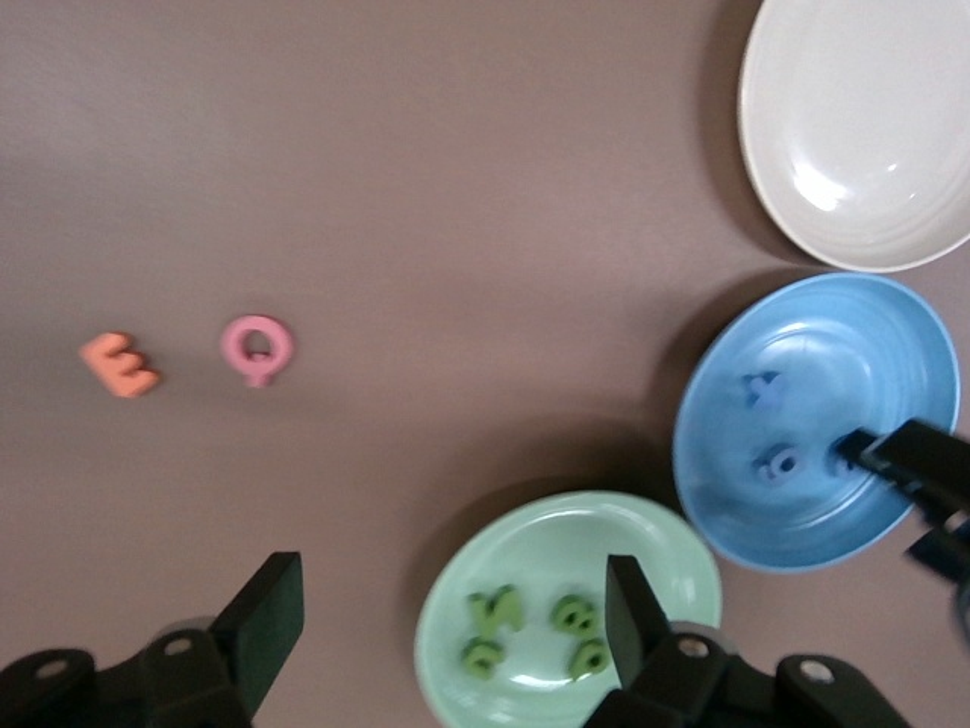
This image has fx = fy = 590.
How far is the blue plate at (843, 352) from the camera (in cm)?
36.2
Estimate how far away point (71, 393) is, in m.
0.31
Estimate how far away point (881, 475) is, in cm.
33.9
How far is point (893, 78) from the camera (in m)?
0.34
